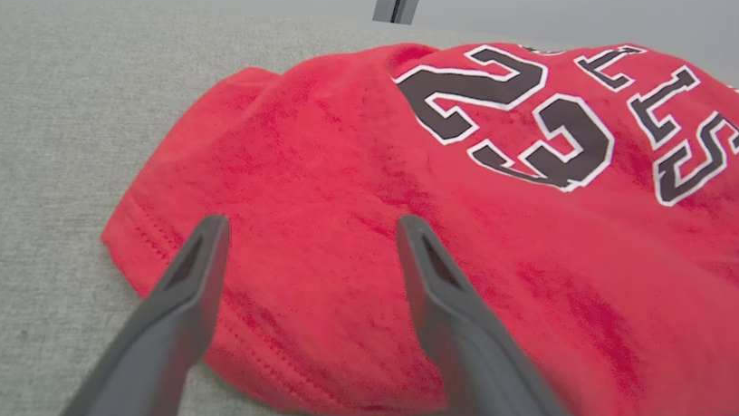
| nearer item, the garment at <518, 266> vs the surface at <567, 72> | the garment at <518, 266> |
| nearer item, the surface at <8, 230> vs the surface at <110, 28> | the surface at <8, 230> |
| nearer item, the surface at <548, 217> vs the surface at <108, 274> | the surface at <108, 274> |
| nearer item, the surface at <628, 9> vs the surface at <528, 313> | the surface at <528, 313> |
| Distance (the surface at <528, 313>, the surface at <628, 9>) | 791 mm |
